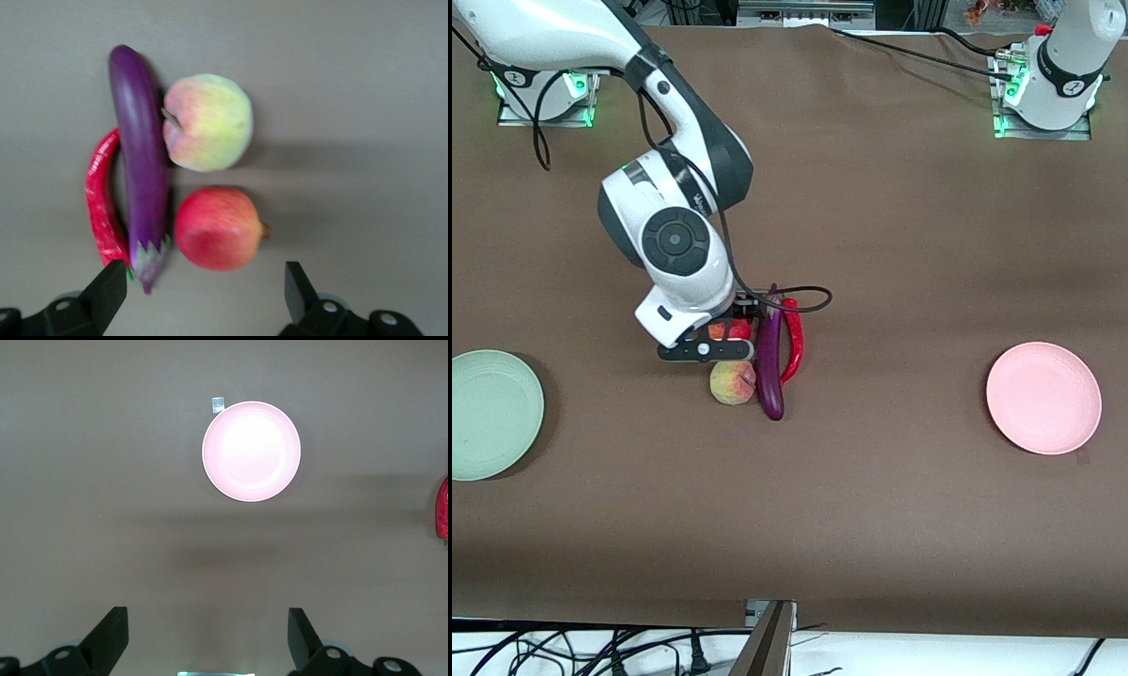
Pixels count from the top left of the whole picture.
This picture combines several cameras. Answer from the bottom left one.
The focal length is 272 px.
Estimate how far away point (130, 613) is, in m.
0.64
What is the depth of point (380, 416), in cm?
55.2
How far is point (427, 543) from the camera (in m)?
0.61
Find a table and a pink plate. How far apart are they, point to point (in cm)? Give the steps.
Table: pixel (207, 634), depth ≈ 65.4 cm
Pink plate: pixel (251, 450), depth ≈ 56.0 cm
Gap in the image plane ≈ 43.2 cm
Depth gap = 65.4 − 56.0 = 9.4 cm
Total distance = √(gap in the image plane² + depth gap²) = √(43.2² + 9.4²) = 44.2 cm
